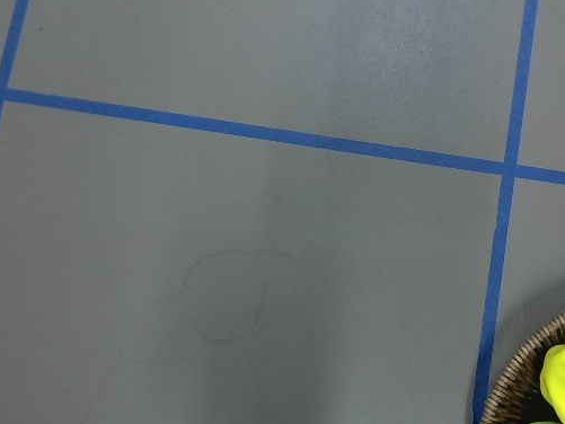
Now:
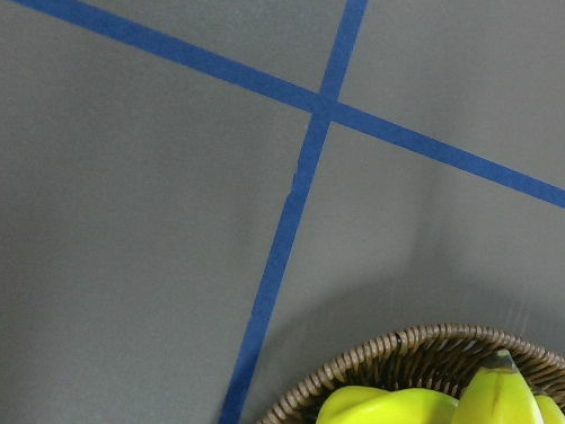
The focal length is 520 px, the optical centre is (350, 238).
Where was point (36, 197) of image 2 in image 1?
[354, 251]
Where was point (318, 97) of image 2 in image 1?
[504, 164]
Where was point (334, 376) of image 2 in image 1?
[550, 333]
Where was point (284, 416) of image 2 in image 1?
[522, 361]
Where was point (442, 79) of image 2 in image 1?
out of view
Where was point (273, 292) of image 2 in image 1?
[497, 293]
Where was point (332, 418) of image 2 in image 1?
[555, 355]
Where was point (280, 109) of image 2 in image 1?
[481, 177]
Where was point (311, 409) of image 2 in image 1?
[539, 362]
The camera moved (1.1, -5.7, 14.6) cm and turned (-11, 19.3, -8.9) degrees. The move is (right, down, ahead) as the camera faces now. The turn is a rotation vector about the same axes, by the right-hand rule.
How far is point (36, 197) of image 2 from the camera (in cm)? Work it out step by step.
Same point in image 1: (354, 251)
Lens distortion: small
With the camera's turn undone = (354, 251) rotated by (11, -19.3, 8.9) degrees = (177, 134)
Disparity in x = 177 - 36 = 141 px
Pixels from centre = 177 - 350 = -173 px
Depth = (focal length * move right - pixels from centre * move ahead) / disparity = (520 * 1.1 - (-173) * 14.6) / 141 = (572 - (-2525.8)) / 141 = 3097.8 / 141 = 22.0 cm
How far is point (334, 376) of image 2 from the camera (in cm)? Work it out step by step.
Same point in image 1: (550, 333)
Lens distortion: small
With the camera's turn undone = (550, 333) rotated by (11, -19.3, 8.9) degrees = (356, 243)
Disparity in y = 243 - 376 = -133 px
Pixels from centre = 243 - 238 = 5 px
Depth = (focal length * move down - pixels from centre * move ahead) / disparity = (520 * (-5.7) - 5 * 14.6) / (-133) = (-2964 - 73) / (-133) = -3037 / (-133) = 22.8 cm
